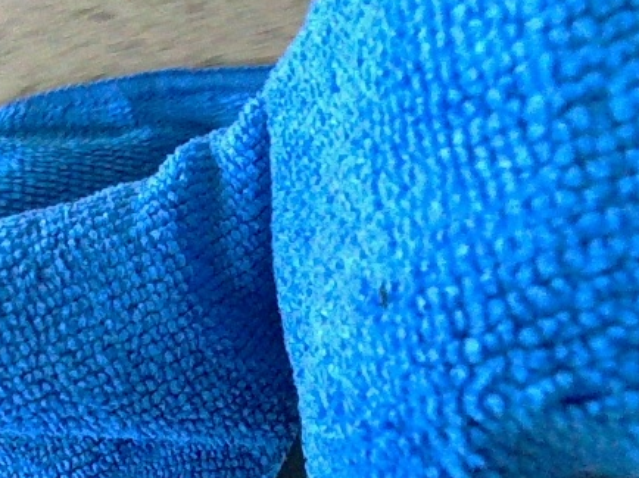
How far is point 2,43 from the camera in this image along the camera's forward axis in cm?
15.8

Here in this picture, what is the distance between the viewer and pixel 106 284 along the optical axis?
0.241 feet

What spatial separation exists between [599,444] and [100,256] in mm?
60

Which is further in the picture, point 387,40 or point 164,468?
point 164,468

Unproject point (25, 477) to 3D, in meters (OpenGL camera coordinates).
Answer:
(-0.046, -0.037, -0.087)

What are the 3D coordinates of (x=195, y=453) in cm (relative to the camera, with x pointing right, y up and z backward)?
(-1.9, -3.4, -8.9)

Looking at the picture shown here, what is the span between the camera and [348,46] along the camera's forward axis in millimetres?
65

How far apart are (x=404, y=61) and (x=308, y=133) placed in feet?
0.046

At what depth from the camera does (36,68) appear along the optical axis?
154 mm

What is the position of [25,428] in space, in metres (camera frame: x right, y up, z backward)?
(-0.038, -0.025, -0.073)

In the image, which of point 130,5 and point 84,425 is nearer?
point 84,425

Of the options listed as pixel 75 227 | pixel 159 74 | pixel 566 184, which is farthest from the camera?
pixel 159 74

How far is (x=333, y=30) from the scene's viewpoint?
6.7cm

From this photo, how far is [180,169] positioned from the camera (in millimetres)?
80

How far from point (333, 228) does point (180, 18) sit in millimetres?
109

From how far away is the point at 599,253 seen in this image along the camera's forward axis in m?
0.053

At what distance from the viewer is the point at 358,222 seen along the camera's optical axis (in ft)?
0.199

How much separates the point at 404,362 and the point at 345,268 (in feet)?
0.038

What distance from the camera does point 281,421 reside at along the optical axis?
0.273 feet

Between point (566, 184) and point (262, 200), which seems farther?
point (262, 200)

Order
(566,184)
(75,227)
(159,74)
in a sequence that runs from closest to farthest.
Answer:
(566,184) → (75,227) → (159,74)
